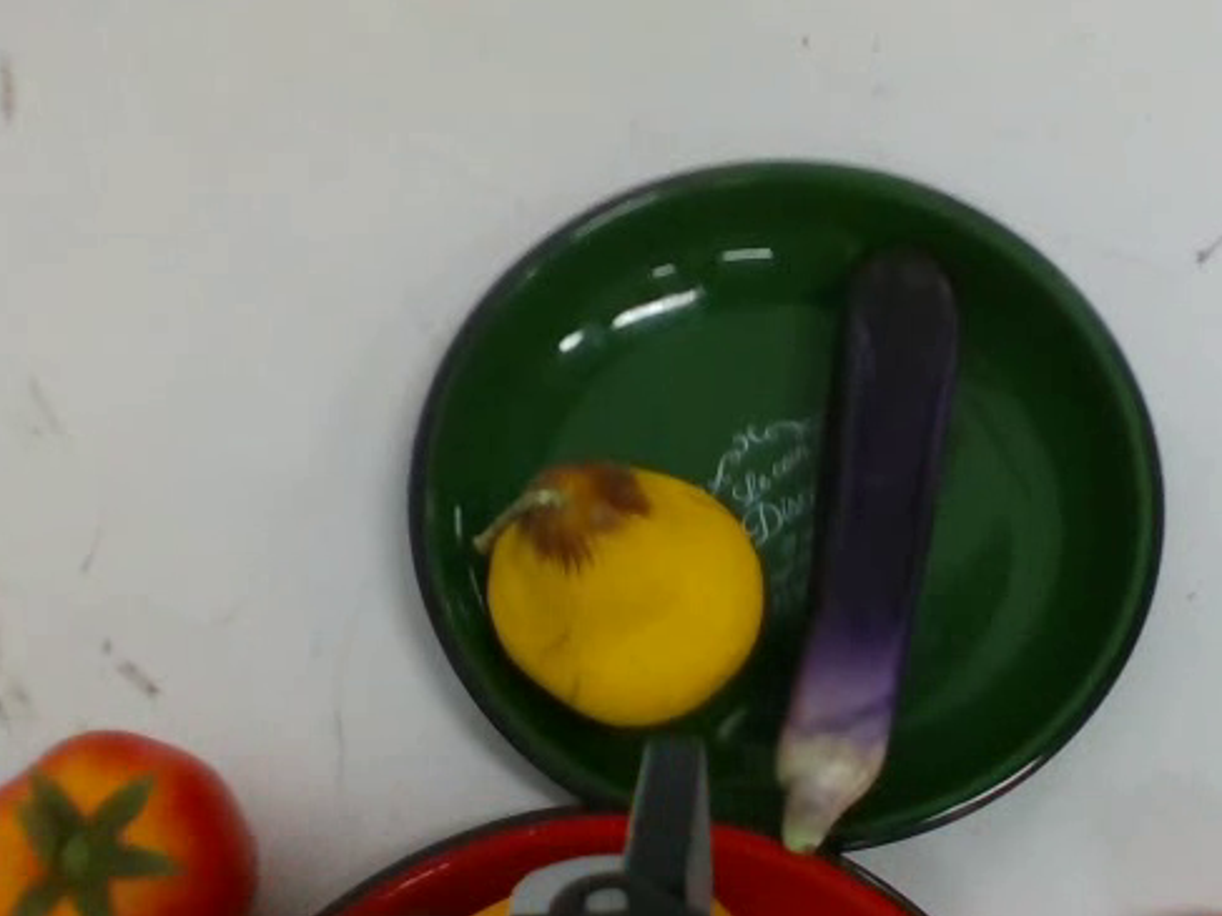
Q1. Does the dark purple eggplant at (887, 420) fit in 3 inches of space side to side?
A1. Yes.

Q2. distance from camera to the green plate at (658, 337)?
A2. 20 inches or so.

Q3. What's the 3D distance the yellow fruit at (626, 575) to the dark purple eggplant at (887, 420)?
A3. They're about 4 inches apart.

